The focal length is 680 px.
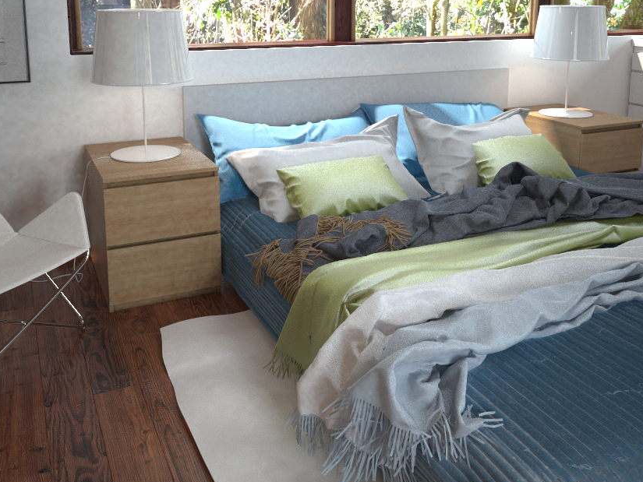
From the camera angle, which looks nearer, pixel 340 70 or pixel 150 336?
pixel 150 336

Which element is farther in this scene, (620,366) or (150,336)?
(150,336)

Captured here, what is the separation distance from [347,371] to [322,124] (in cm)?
165

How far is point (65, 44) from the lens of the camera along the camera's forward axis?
2781 mm

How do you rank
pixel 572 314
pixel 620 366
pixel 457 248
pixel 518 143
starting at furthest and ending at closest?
pixel 518 143
pixel 457 248
pixel 572 314
pixel 620 366

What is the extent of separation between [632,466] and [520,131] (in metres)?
2.08

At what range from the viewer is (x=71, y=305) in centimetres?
252

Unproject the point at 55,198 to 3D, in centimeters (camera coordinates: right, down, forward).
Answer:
(-116, -18, 299)

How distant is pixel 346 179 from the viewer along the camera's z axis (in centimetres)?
264

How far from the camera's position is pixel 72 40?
9.54 feet

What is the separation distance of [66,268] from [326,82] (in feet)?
4.81

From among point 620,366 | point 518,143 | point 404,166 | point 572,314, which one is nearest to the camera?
point 620,366

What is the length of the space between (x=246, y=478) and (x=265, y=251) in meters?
0.79

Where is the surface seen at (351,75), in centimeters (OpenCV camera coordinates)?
(15, -84, 339)

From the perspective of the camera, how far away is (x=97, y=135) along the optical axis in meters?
2.97

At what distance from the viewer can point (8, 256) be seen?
7.70 ft

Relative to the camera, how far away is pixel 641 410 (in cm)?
154

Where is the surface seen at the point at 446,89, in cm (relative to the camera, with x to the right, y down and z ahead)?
(68, -82, 362)

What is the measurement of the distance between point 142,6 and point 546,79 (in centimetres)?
237

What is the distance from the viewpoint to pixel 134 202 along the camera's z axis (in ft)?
8.19

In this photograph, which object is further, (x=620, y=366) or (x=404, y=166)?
(x=404, y=166)

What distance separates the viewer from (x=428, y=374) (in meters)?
1.60

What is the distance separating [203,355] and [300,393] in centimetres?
64
